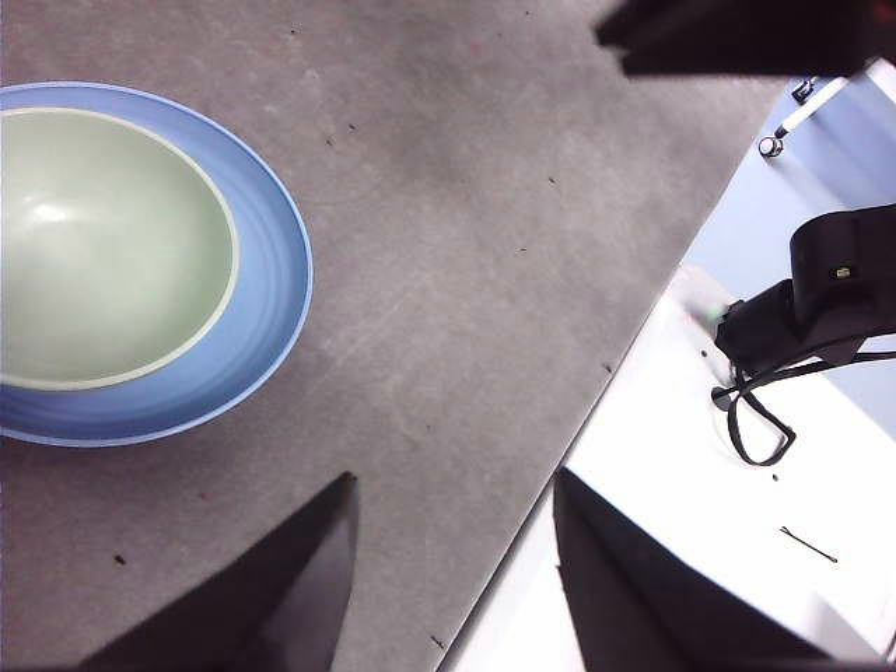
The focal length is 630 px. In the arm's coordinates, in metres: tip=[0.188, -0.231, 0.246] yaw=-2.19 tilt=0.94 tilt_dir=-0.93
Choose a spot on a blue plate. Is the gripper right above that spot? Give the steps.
Blue plate: pixel (226, 367)
Going straight down, the gripper lands at: (284, 619)
Error right in the picture ≈ -0.047 m
Error up in the picture ≈ 0.103 m
Picture right, in the arm's axes = (cos(yaw), sin(yaw)) = (cos(-2.19), sin(-2.19)) = (-0.580, -0.814)
Picture up, in the arm's axes = (-sin(yaw), cos(yaw)) = (0.814, -0.580)
Move = error right * picture right + error up * picture up = -0.047 * (-0.580, -0.814) + 0.103 * (0.814, -0.580) = (0.111, -0.021) m
Goal = tip + move = (0.188, -0.231) + (0.111, -0.021) = (0.299, -0.252) m
Distance to move = sqrt(0.111^2 + (-0.021)^2) = 0.113 m
Lined up (within 0.02 m)? 0.113 >= 0.02, so no
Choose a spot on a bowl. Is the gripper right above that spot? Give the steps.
Bowl: pixel (119, 231)
Going straight down, the gripper lands at: (284, 619)
Error right in the picture ≈ -0.110 m
Error up in the picture ≈ 0.175 m
Picture right, in the arm's axes = (cos(yaw), sin(yaw)) = (cos(-2.19), sin(-2.19)) = (-0.580, -0.814)
Picture up, in the arm's axes = (-sin(yaw), cos(yaw)) = (0.814, -0.580)
Move = error right * picture right + error up * picture up = -0.110 * (-0.580, -0.814) + 0.175 * (0.814, -0.580) = (0.206, -0.012) m
Goal = tip + move = (0.188, -0.231) + (0.206, -0.012) = (0.394, -0.243) m
Distance to move = sqrt(0.206^2 + (-0.012)^2) = 0.206 m
Lined up (within 0.02 m)? 0.206 >= 0.02, so no
